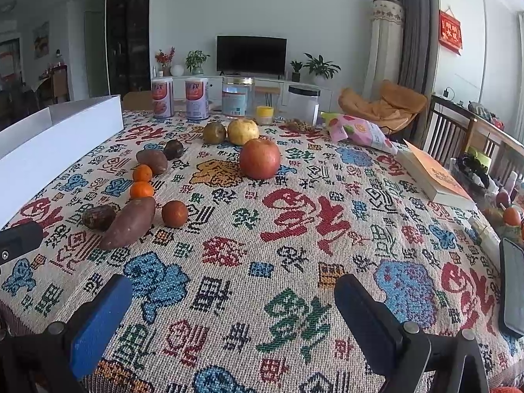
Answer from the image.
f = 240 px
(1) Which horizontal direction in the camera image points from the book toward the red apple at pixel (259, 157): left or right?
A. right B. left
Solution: B.
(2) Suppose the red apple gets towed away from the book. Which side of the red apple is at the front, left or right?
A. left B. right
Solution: A.
